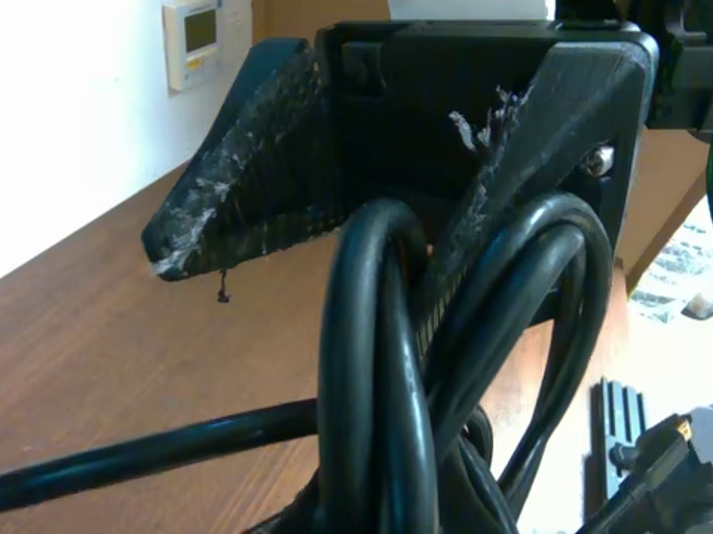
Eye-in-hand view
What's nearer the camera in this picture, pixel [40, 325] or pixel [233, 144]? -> pixel [233, 144]
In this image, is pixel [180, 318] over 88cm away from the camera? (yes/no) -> no
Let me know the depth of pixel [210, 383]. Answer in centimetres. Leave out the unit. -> 55.1
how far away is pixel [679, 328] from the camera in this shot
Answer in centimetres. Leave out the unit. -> 209.8
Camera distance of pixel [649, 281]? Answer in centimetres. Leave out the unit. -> 203.5
